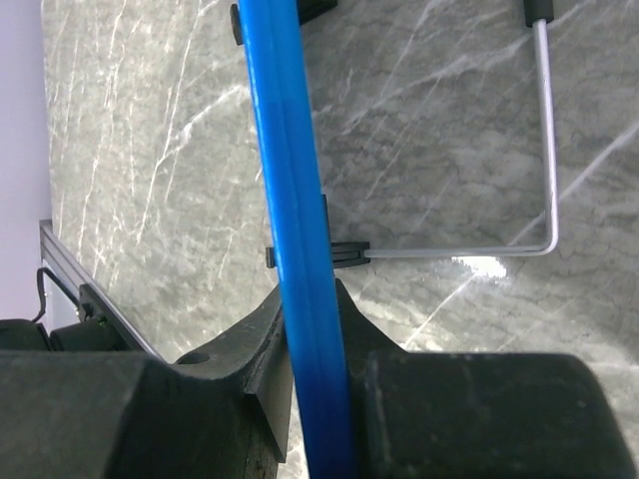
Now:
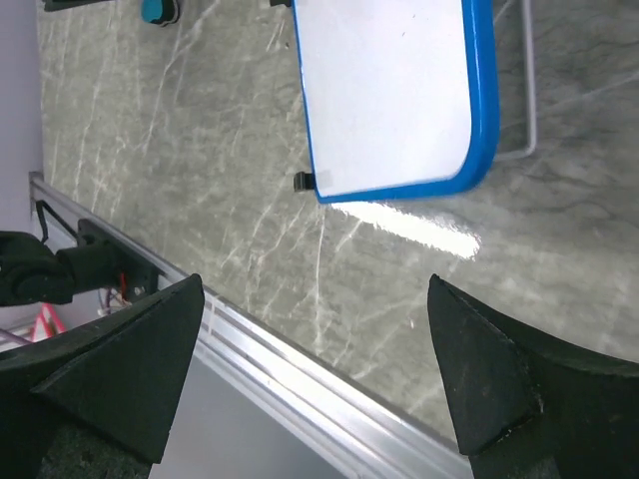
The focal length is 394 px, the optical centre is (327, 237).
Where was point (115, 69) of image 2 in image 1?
[111, 147]
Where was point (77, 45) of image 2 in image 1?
[78, 112]
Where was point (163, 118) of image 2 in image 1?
[154, 213]
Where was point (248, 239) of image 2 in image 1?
hidden
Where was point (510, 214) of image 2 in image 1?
hidden
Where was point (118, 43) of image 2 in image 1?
[114, 122]
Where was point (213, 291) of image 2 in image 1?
hidden
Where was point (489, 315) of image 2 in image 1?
on the gripper
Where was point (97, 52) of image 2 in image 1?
[95, 125]
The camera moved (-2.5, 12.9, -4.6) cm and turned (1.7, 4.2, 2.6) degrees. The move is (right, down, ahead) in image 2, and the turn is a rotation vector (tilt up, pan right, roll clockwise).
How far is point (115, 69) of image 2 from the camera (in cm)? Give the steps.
In image 1: (111, 147)
Lens distortion: small
Corrected for the turn = (111, 147) rotated by (-1.7, -4.2, -2.6) degrees = (69, 166)
Disparity in y = 166 - 69 = 97 px
Pixels from centre = 166 - 237 = -71 px
Depth = (focal length × move down - pixels from centre × move ahead) / disparity = (394 × 12.9 - (-71) × (-4.6)) / 97 = (5082.6 - 326.6) / 97 = 4756 / 97 = 49.0 cm
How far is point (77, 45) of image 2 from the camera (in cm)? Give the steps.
In image 1: (78, 112)
Lens distortion: small
Corrected for the turn = (78, 112) rotated by (-1.7, -4.2, -2.6) degrees = (32, 131)
Disparity in y = 131 - 45 = 86 px
Pixels from centre = 131 - 237 = -106 px
Depth = (focal length × move down - pixels from centre × move ahead) / disparity = (394 × 12.9 - (-106) × (-4.6)) / 86 = (5082.6 - 487.6) / 86 = 4595 / 86 = 53.4 cm
